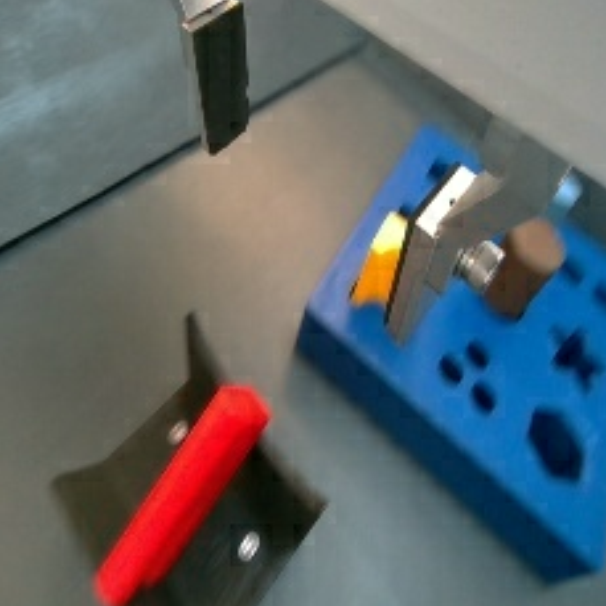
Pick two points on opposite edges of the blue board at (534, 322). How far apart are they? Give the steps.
Real size ≈ 24.8 cm
Edges: (413, 453), (603, 249)
Apparent size = sqrt((603 - 413)^2 + (453 - 249)^2) = 279 px
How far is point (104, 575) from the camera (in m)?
0.209
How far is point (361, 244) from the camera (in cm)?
34.2
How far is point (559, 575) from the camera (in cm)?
28.1
